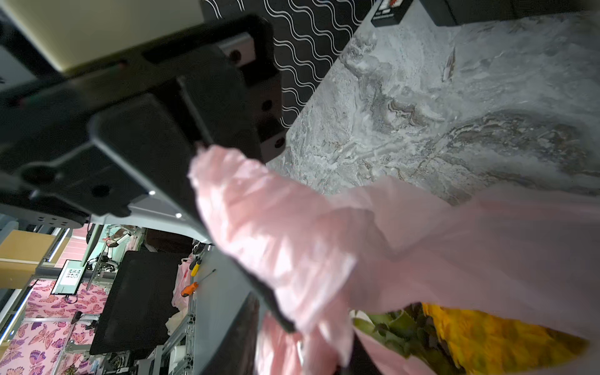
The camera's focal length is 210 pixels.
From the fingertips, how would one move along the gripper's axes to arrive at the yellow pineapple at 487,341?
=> right by 5.6 in; down by 3.0 in; forward by 1.1 in
